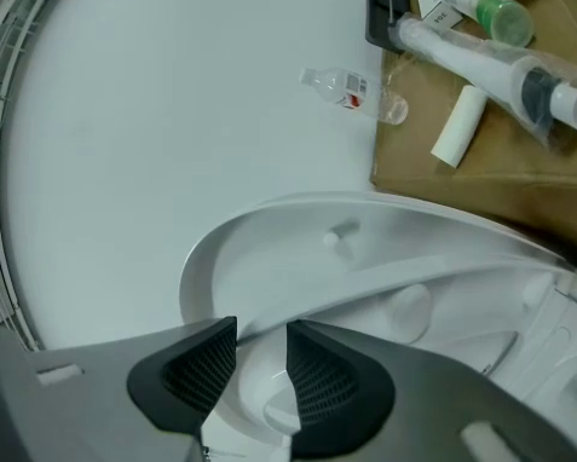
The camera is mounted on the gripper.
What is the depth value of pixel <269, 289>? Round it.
22 centimetres
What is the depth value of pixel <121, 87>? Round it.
31 centimetres
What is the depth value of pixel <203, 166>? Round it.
39 centimetres
